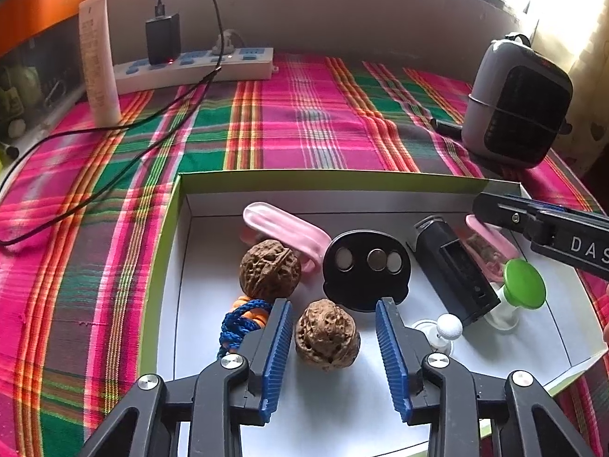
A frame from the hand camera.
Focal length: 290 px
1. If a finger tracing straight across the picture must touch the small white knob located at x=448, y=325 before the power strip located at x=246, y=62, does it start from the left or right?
right
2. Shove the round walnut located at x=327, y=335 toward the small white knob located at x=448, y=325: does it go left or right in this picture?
right
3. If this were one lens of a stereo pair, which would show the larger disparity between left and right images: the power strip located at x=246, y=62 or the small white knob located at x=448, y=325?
the small white knob
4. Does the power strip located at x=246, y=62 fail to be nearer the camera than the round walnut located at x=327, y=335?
yes
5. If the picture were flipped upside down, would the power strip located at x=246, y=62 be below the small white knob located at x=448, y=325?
yes
